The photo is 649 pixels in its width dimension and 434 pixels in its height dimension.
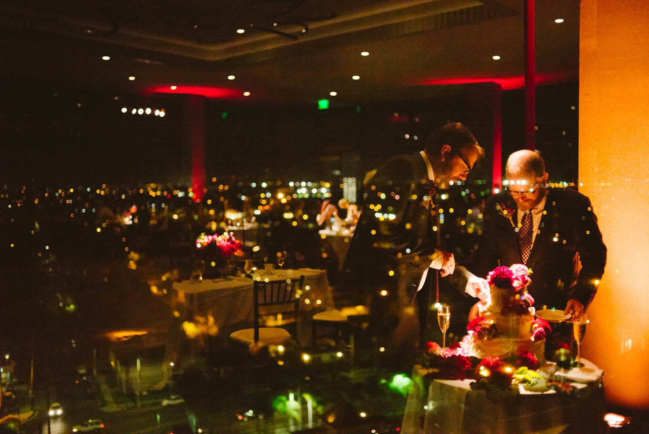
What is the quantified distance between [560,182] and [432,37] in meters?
4.86

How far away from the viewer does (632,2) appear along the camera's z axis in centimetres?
281

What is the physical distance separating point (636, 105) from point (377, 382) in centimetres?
256

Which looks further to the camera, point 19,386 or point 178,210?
point 178,210

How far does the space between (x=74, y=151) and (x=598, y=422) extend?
1555 centimetres

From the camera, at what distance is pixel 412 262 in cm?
206

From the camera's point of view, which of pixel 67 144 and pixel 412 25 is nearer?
pixel 412 25

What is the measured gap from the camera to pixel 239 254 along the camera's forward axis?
4996 mm

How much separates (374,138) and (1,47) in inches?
415

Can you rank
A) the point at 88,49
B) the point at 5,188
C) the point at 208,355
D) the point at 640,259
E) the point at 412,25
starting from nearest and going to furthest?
1. the point at 640,259
2. the point at 208,355
3. the point at 412,25
4. the point at 88,49
5. the point at 5,188

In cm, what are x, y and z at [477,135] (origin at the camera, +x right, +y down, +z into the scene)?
(288, -152, 1001)

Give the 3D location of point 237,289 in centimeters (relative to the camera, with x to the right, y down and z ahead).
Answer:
(-72, 60, 438)

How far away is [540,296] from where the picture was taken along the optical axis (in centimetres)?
232

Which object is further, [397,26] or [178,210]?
[178,210]

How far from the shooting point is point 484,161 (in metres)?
9.85

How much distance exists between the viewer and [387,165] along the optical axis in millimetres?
2197

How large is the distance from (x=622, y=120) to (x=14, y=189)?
1759cm

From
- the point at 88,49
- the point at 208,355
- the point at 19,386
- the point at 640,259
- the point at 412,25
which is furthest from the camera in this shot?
the point at 88,49

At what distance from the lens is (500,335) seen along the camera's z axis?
1.99m

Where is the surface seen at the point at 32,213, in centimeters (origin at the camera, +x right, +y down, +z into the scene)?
(-759, -10, 1386)

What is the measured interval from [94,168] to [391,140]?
8845 millimetres

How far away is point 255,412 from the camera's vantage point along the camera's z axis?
3422 mm

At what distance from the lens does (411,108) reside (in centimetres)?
1337
